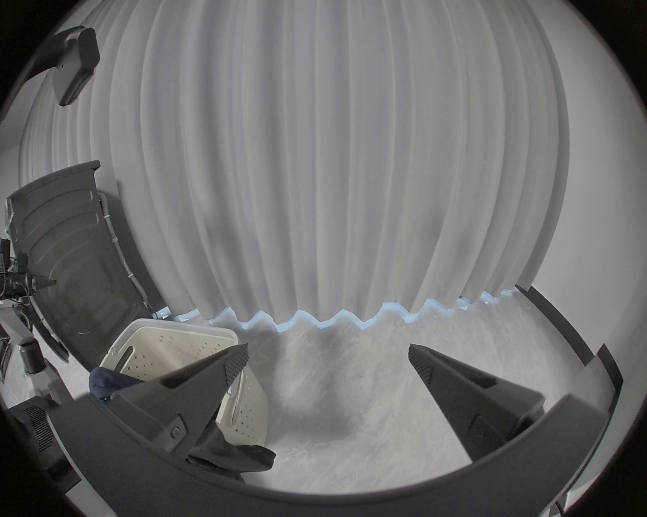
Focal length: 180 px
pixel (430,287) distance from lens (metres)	0.714
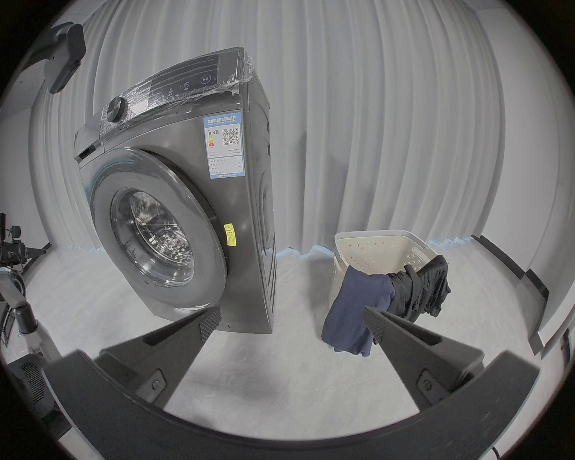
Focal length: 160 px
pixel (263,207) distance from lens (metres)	0.390
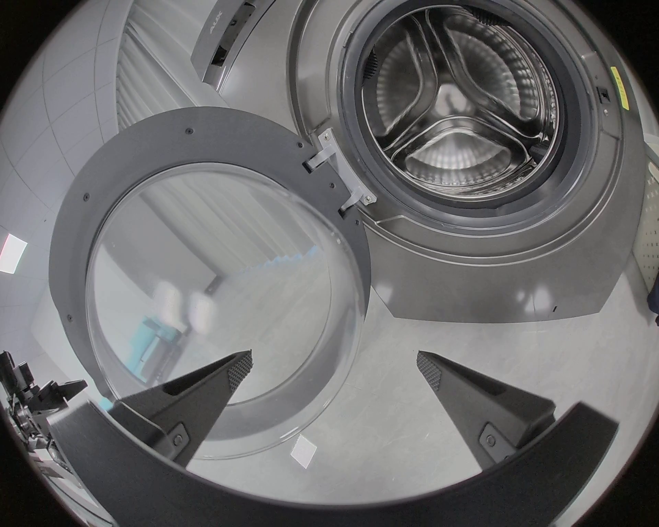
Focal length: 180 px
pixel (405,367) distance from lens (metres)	0.428
